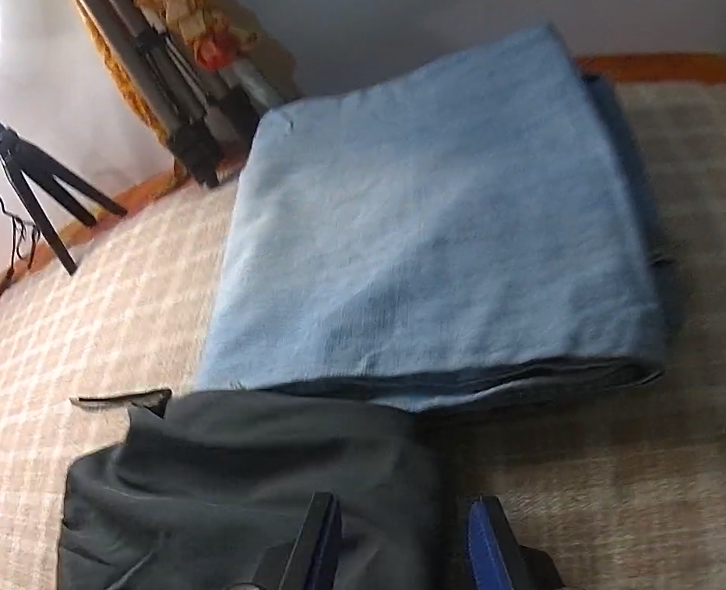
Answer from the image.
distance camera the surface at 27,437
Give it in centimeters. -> 33.8
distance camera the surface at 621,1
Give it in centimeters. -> 31.3
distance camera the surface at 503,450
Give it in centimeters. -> 18.5
